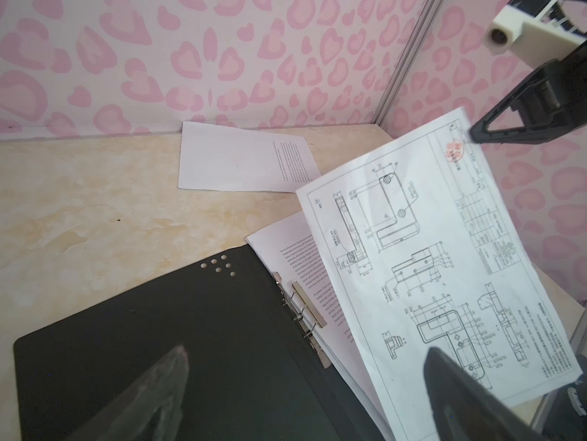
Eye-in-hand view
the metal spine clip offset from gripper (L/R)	4 mm to the left
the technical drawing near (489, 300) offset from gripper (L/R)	199 mm to the right
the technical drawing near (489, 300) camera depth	260 mm
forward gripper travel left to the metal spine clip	189 mm
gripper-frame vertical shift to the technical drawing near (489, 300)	100 mm down
